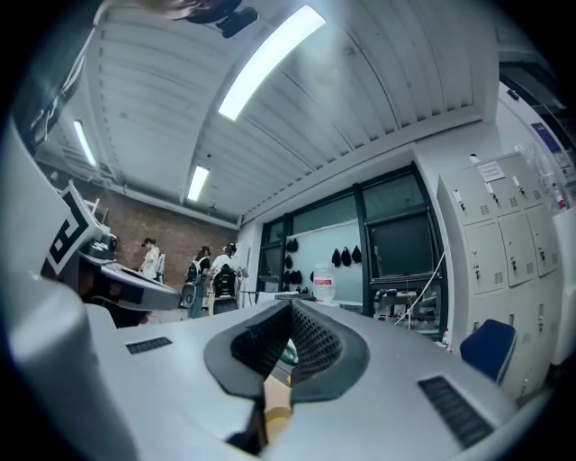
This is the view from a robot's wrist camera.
From where the picture was taken, the surface at [193, 167] is about two hundred forty-five centimetres away.
The distance from the camera to the surface at [283, 252] comes out to three hundred thirty-three centimetres.
distance from the surface at [166, 248] to the surface at [321, 203] is roughly four hundred fifty-nine centimetres
